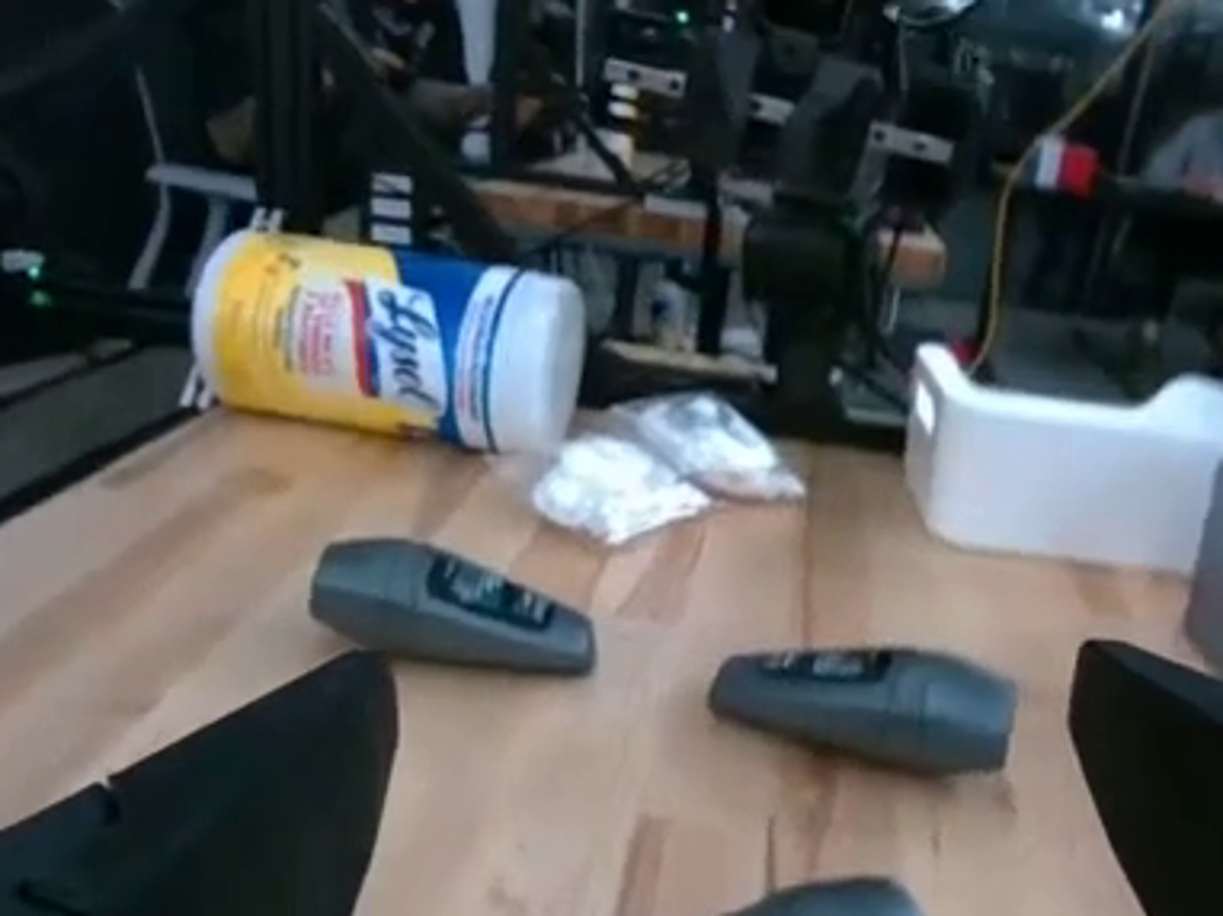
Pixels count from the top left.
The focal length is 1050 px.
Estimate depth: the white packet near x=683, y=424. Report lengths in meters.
Its depth is about 0.595 m.
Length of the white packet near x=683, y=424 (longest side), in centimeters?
Approximately 9.9 cm.
